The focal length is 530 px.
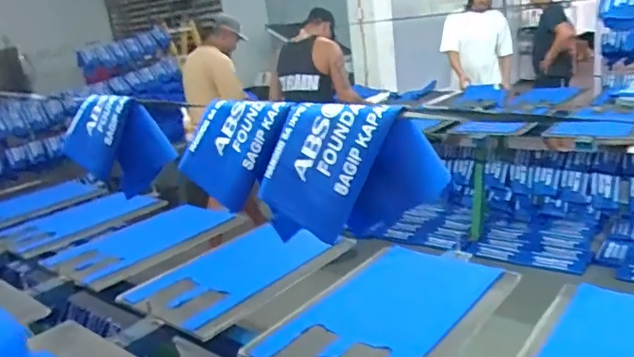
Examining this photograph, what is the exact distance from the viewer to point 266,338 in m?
1.188

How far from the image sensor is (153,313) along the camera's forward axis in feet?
4.376

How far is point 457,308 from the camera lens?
1.206 metres

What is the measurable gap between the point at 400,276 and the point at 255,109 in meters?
0.777

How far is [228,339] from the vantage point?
1.281 m

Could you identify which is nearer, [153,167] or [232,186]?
[232,186]

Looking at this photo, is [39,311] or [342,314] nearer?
[342,314]

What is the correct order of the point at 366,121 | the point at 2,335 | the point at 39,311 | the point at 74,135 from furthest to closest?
1. the point at 39,311
2. the point at 2,335
3. the point at 74,135
4. the point at 366,121

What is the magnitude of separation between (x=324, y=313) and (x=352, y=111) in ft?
2.370

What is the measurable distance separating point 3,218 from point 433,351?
2.036m

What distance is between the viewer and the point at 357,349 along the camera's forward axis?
110.5cm

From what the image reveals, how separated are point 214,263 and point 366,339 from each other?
581mm

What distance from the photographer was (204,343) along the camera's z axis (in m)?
1.249

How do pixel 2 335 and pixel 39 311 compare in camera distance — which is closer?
pixel 2 335

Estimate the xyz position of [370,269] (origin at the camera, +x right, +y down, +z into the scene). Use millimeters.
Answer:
(146, 249, 1450)

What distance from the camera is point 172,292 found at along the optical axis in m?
1.427

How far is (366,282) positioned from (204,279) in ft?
1.519

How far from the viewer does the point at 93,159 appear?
1.071 meters

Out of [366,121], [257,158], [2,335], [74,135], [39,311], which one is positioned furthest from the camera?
[39,311]

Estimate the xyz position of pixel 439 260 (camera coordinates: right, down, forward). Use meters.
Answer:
(0.325, 0.217, 1.398)

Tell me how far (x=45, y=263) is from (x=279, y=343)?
111.7cm

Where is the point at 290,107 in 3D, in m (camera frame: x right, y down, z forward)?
(-0.037, -0.099, 0.734)

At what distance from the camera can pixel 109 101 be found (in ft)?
3.305
